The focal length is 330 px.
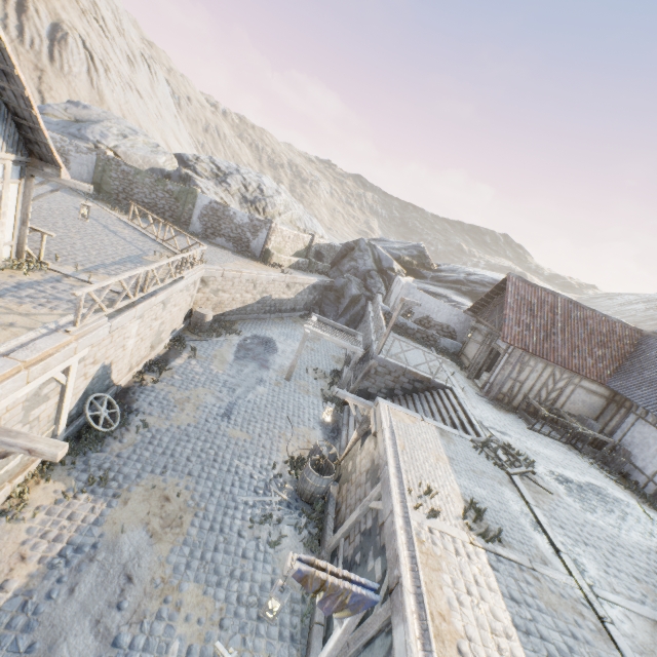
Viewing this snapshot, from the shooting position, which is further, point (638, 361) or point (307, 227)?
point (307, 227)

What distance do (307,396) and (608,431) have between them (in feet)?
46.8

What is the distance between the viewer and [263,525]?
29.6ft

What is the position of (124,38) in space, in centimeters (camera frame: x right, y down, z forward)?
(-4199, -5976, 6769)

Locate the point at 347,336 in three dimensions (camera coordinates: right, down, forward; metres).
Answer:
(1.02, 0.41, 17.59)

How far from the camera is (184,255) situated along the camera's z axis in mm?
13828

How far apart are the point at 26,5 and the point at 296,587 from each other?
63.4m

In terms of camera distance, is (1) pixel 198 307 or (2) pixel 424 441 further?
(1) pixel 198 307

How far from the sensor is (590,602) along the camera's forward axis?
6523mm

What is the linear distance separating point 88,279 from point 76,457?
5.48 metres

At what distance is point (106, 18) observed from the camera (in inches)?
2441

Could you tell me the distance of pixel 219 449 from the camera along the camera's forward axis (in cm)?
1089

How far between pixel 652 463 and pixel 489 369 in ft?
30.7

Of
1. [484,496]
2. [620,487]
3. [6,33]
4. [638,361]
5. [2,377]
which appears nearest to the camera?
[2,377]

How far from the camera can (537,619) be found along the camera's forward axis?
18.8 ft

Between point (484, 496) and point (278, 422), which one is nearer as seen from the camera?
point (484, 496)

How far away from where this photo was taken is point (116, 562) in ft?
22.7

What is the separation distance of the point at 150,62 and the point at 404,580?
336 feet

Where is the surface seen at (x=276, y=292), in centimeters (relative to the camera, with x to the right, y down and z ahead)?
(-378, -266, 2397)

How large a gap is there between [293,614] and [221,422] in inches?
253

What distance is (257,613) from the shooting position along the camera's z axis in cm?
707

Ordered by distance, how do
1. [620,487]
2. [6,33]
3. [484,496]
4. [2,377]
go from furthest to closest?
[6,33], [620,487], [484,496], [2,377]

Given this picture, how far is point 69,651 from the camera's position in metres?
5.51
